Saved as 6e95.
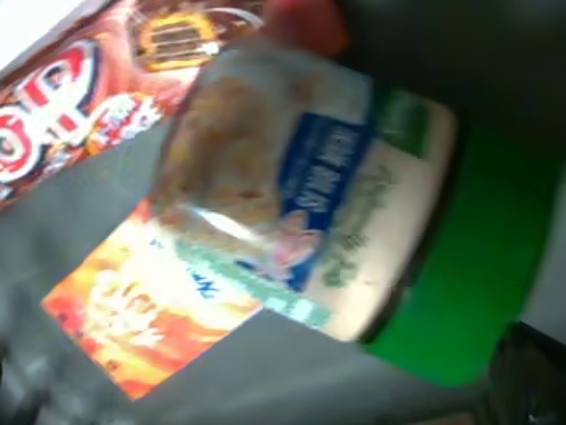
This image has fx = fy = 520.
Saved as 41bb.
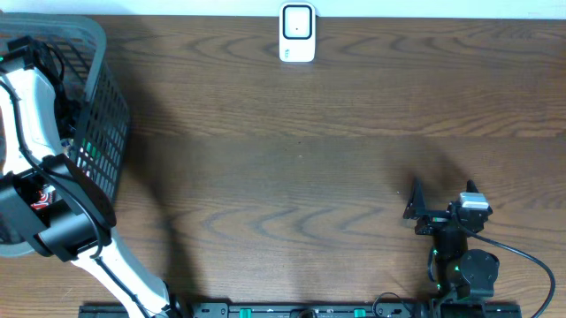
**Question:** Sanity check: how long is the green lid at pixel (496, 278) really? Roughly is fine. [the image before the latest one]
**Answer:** Approx. 6 cm

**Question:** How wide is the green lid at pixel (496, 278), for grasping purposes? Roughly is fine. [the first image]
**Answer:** Approx. 2 cm

